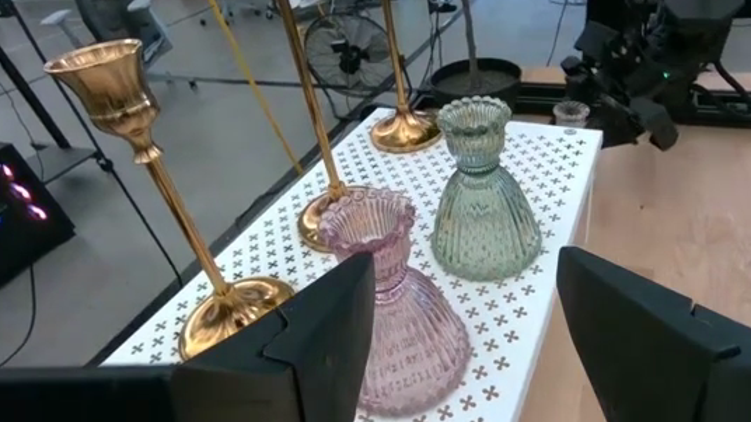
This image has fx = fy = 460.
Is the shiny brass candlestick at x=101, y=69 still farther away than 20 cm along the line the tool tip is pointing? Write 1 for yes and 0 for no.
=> 0
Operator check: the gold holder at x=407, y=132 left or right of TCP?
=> left
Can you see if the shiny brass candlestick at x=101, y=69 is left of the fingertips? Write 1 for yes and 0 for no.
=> 1
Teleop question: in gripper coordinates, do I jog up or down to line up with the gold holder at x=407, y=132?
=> down
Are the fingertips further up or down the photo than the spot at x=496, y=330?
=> up
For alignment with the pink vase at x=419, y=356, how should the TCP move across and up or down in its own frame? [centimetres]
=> left 1.1 cm, down 8.2 cm
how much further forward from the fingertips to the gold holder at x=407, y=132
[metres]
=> 0.286 m
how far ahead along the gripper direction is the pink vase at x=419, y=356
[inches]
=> 2.5 in
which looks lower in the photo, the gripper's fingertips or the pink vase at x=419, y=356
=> the pink vase at x=419, y=356
